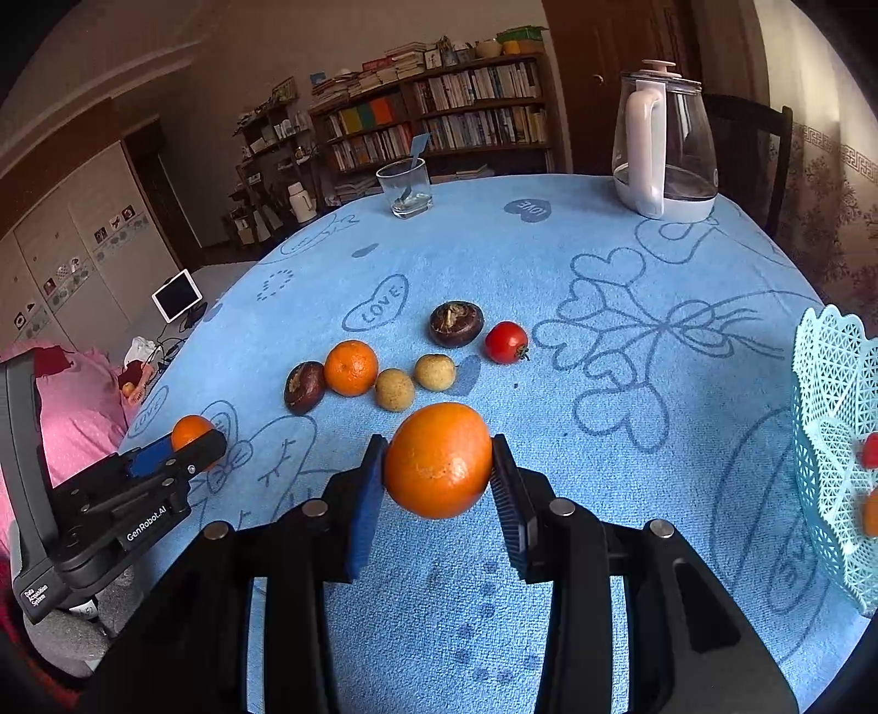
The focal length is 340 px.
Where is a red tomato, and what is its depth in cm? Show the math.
Location: (507, 340)
Edges: (506, 321), (507, 363)
Size in pixels = sqrt((507 - 506)**2 + (363 - 321)**2) = 42 px
Real size ~ 2.8 cm
Depth = focal length * real size / size in pixels = 340 * 2.8 / 42 = 22.7 cm
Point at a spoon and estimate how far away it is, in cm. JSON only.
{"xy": [418, 142], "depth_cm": 36.9}
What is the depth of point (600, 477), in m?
0.156
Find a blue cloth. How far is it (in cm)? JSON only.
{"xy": [651, 395], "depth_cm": 17.9}
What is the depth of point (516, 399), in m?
0.208
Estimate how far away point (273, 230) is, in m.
1.938
